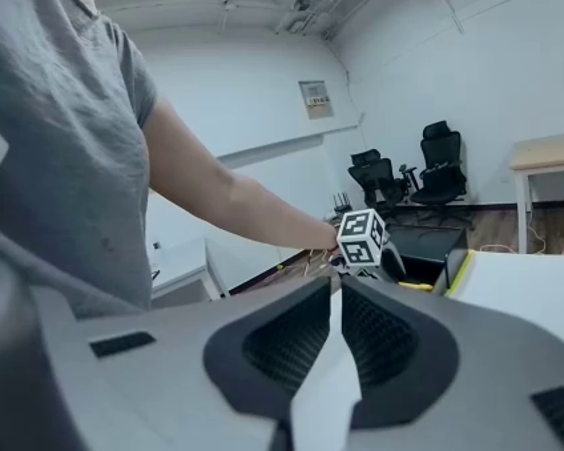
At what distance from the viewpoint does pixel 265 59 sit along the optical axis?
1904 millimetres

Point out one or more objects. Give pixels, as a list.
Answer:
- thin white sheet (325, 413)

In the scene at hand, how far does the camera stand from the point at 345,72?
2286mm

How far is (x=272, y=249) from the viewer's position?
2.343 metres

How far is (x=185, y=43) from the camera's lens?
1572 mm

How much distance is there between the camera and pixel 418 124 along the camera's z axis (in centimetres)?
175.1

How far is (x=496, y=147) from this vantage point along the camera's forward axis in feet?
3.686

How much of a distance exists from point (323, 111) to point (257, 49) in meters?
1.148

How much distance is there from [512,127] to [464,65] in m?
0.781

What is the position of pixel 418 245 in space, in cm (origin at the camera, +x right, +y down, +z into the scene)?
(32.2, 6.3, 42.0)

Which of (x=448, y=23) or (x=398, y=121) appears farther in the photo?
(x=398, y=121)

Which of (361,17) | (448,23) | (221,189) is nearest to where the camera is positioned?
(221,189)

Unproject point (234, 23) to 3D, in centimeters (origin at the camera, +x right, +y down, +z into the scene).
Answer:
(-72.8, -229.2, 167.2)

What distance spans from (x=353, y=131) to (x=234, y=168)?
175.6 cm

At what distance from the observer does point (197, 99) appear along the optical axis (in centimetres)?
175.3

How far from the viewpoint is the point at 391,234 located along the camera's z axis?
0.516 metres

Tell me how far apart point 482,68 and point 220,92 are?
105.30 inches

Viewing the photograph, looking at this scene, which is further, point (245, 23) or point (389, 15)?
point (245, 23)
